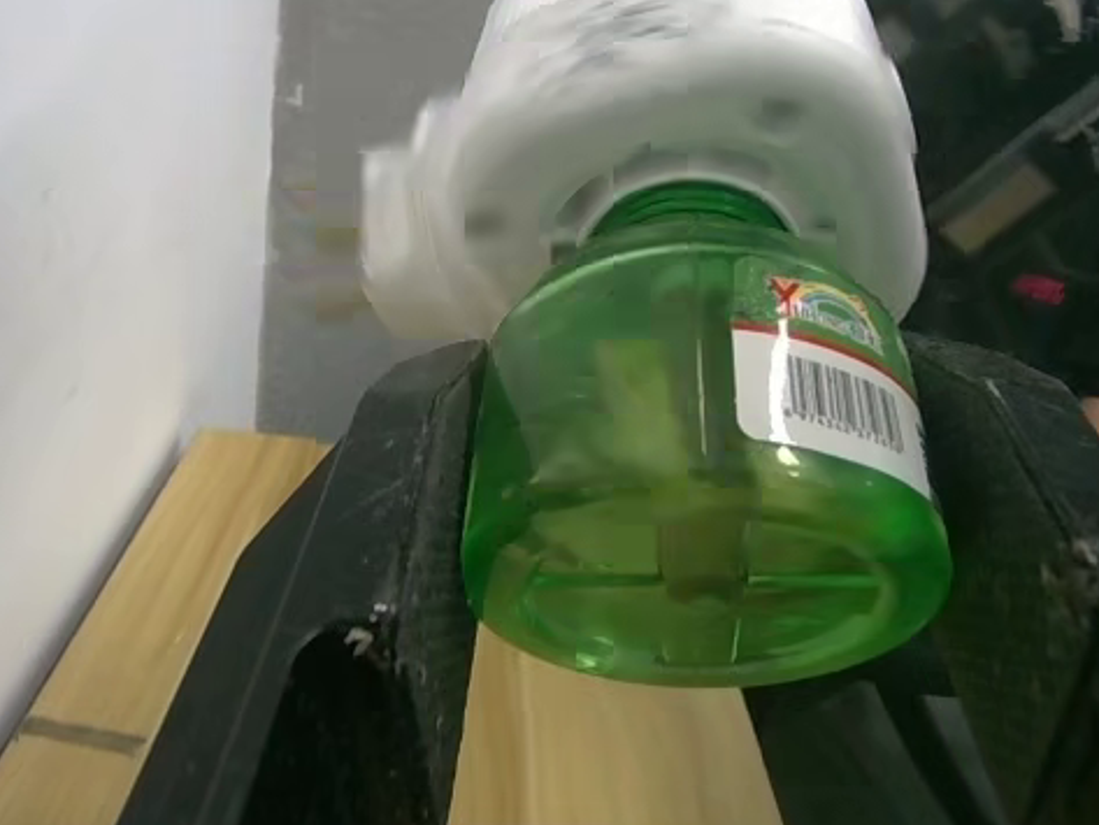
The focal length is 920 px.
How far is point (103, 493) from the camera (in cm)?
41.0
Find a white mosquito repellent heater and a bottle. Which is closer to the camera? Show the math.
White mosquito repellent heater: at (681, 47), depth ~ 9.1 cm
Bottle: at (695, 465), depth ~ 6.7 cm
Comparison: 6.7 < 9.1
Closer to the camera: bottle
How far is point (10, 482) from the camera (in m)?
0.32
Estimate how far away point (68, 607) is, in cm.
38.0
